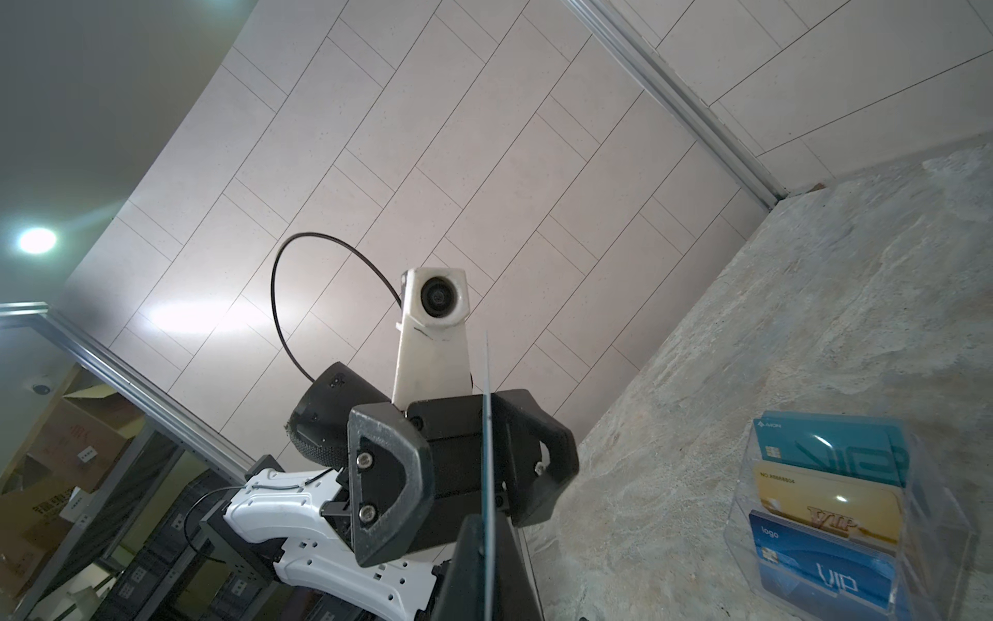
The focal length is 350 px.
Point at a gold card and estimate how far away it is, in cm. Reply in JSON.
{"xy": [853, 507], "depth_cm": 22.7}
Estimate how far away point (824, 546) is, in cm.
23.1
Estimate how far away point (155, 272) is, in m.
0.668
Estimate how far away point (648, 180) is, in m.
0.663
